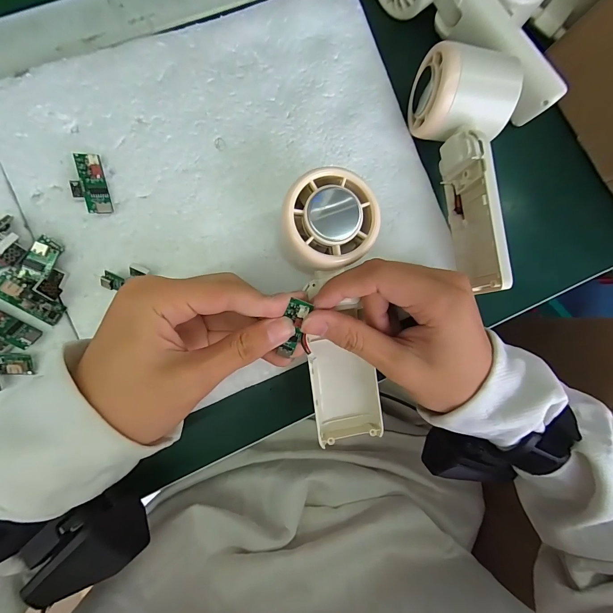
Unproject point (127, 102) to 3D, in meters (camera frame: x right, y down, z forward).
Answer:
(-0.121, -0.138, 0.224)

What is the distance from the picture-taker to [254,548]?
27.3 cm

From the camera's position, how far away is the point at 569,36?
9.22 inches

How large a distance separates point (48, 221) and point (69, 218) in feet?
0.042

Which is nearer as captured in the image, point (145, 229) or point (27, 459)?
point (27, 459)

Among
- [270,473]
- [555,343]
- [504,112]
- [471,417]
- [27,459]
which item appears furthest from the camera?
[555,343]

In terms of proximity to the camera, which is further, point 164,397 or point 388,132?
point 388,132

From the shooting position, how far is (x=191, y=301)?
0.171 metres

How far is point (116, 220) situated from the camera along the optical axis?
0.724ft

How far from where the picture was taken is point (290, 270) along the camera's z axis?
0.235 m

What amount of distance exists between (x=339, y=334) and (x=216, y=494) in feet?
0.759

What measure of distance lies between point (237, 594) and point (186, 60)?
381mm

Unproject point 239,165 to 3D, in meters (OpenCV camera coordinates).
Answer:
(-0.047, -0.099, 0.232)

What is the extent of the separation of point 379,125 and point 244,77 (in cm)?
10.2

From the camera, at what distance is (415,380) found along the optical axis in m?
0.193

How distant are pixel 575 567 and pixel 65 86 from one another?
48.3cm

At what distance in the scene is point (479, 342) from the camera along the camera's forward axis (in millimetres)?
188

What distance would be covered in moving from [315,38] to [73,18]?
167 millimetres

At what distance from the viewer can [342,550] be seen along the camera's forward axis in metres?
0.265

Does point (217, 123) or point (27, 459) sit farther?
point (217, 123)

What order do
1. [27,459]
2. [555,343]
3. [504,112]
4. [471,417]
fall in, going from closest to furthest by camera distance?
[27,459], [471,417], [504,112], [555,343]

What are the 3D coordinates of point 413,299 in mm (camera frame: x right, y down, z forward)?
(56, -4, 174)

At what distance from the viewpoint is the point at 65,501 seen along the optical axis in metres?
0.158
